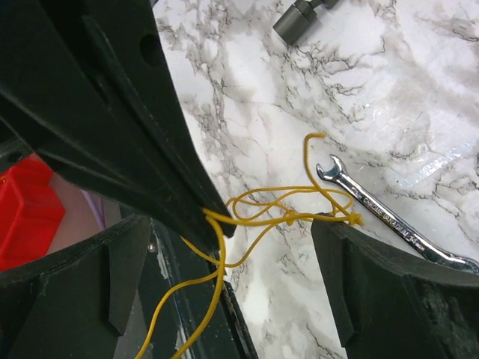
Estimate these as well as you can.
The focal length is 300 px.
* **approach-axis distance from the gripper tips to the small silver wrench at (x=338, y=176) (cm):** 9.0
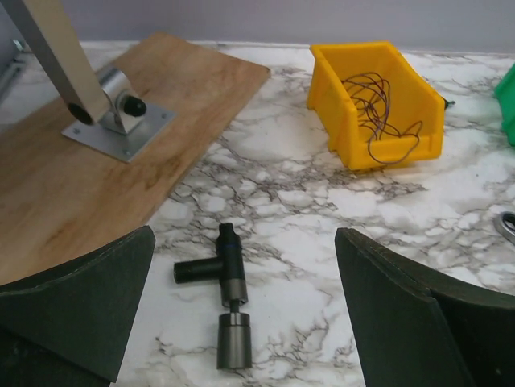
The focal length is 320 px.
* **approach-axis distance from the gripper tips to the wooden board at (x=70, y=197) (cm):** 12.7
